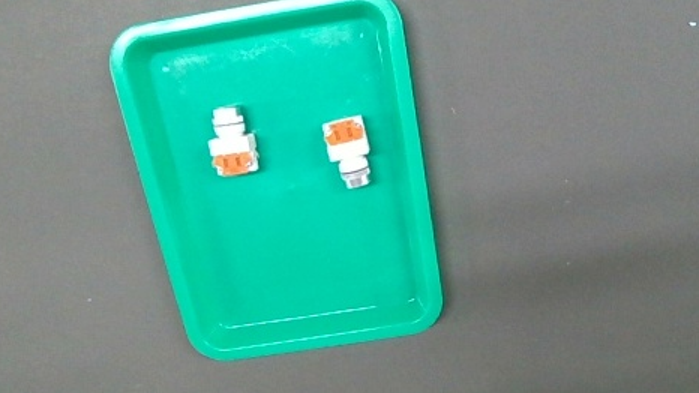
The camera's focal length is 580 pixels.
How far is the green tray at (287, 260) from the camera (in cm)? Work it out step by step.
True size ≈ 32.8 cm
Edges: (249, 7), (309, 347)
Apparent size = √((309 − 249)² + (347 − 7)²) = 345 px
Depth = focal length × true size ÷ apparent size = 580 × 32.8 ÷ 345 = 55.1 cm
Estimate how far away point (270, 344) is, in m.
0.599
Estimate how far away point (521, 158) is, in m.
0.565
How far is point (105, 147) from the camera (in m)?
0.564
